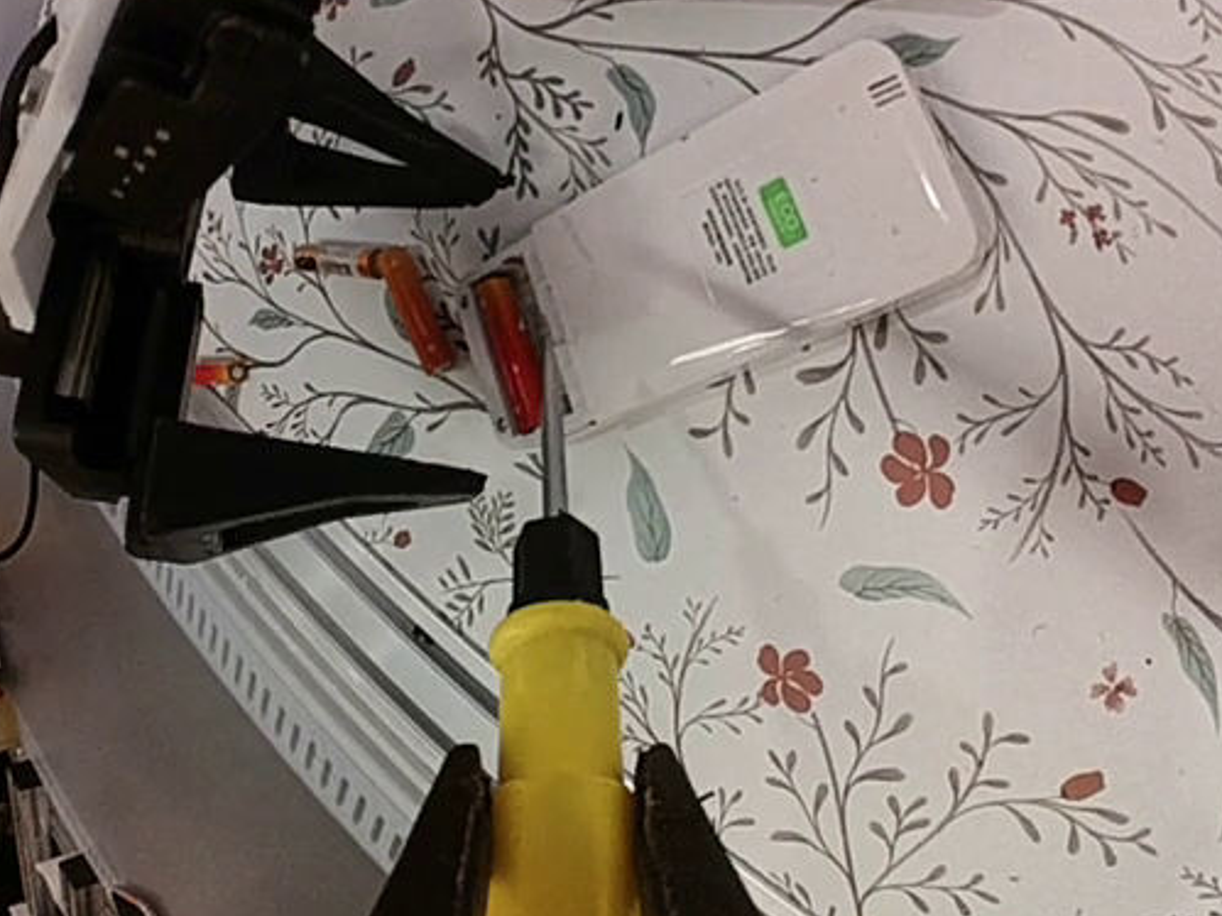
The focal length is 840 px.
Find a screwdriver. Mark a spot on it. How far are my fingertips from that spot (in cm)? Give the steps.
Where the fingertips would meet: at (564, 779), depth ≈ 9.3 cm
Screwdriver: at (562, 880), depth ≈ 6.8 cm
Ahead = object depth − fingertip depth = 6.8 − 9.3 = -2.5 cm
Right of the fingertips ≈ -0.1 cm
Down from the fingertips ≈ -0.3 cm
Straight-line distance = √(ahead² + right² + down²) = √((-2.5)² + (-0.1)² + (-0.3)²) = 2.5 cm
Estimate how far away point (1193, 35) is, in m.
0.132
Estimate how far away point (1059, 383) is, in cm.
15.5
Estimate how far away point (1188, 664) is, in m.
0.135
